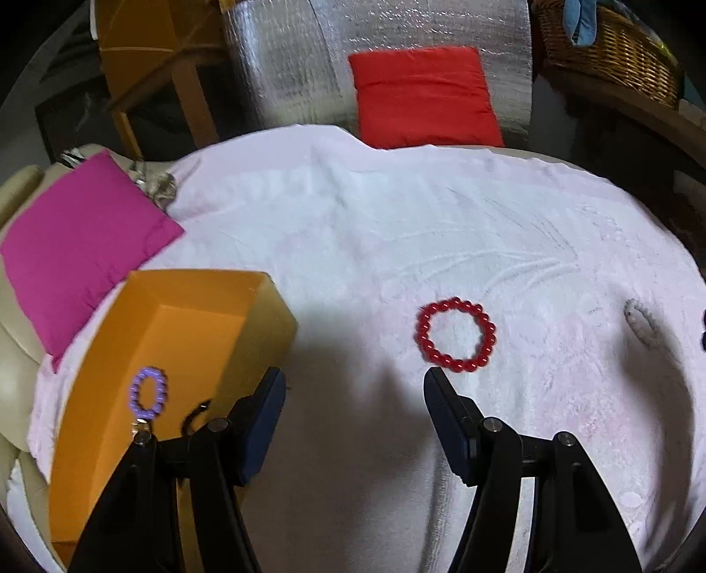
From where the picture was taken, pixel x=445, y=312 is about 0.205m away.
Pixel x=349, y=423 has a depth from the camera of 0.166m.
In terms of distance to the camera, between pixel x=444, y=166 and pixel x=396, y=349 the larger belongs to pixel x=444, y=166.
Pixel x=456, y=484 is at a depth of 0.126m.
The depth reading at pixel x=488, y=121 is 0.553m.
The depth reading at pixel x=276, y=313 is 0.181m.
